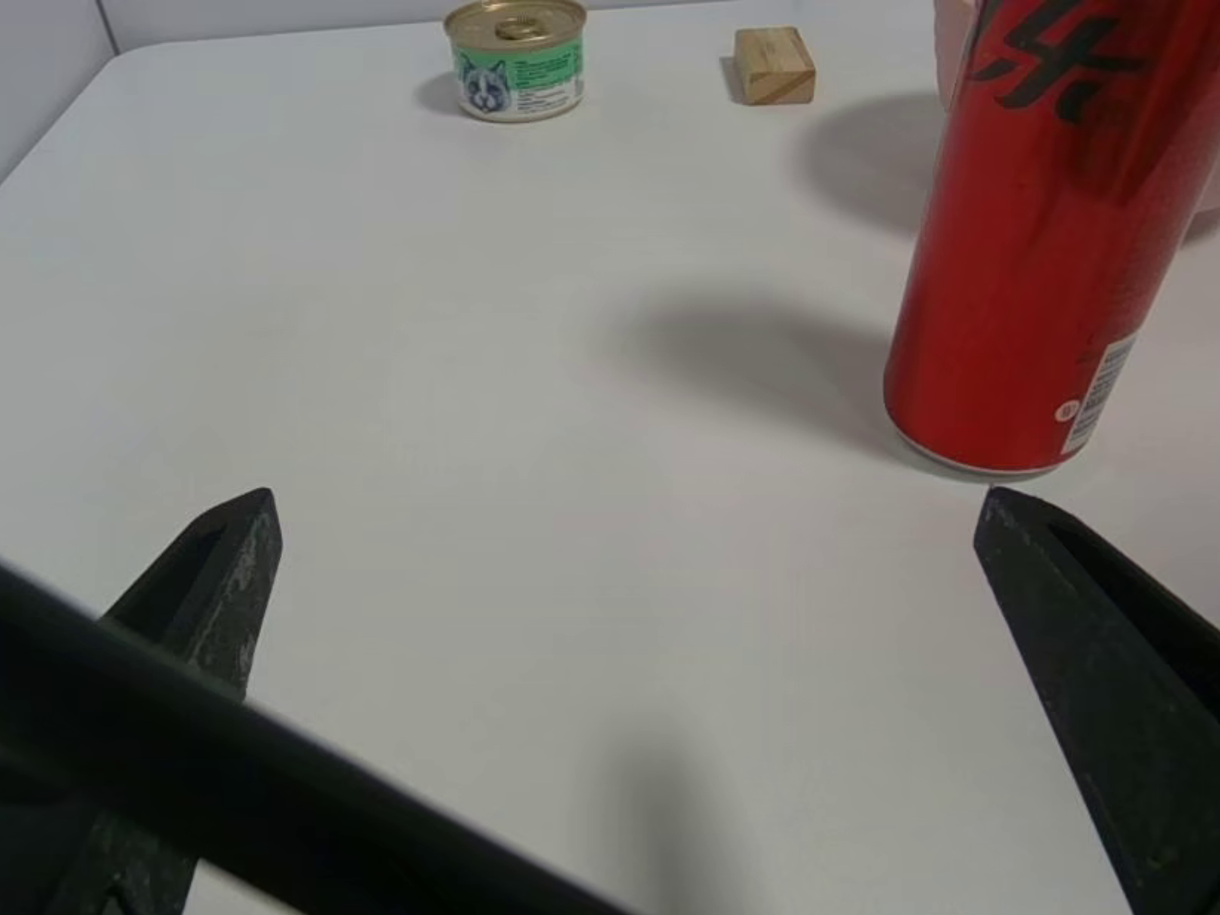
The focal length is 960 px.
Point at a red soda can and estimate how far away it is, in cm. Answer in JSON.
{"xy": [1103, 86], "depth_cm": 18.4}
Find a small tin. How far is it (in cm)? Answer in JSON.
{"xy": [529, 71], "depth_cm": 42.6}
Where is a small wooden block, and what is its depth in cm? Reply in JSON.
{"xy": [773, 57], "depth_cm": 44.1}
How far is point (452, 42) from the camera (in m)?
0.43
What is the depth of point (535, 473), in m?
0.27
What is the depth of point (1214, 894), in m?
0.08
